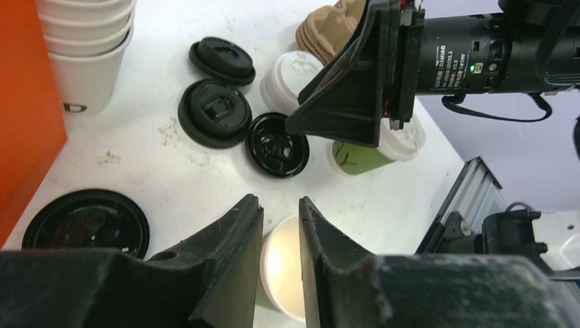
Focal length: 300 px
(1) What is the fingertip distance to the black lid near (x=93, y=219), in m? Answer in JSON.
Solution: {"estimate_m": 0.208}
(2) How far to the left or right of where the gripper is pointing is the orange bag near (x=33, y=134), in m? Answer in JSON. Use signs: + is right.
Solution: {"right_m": -0.178}
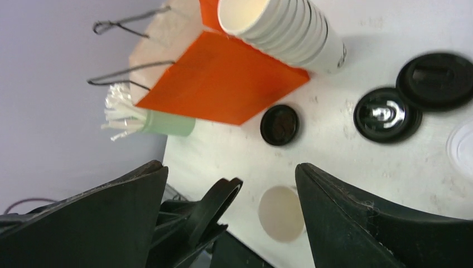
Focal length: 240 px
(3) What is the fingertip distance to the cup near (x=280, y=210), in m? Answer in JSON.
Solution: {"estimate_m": 0.293}
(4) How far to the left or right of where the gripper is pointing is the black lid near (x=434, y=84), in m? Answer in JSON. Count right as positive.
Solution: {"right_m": 0.263}
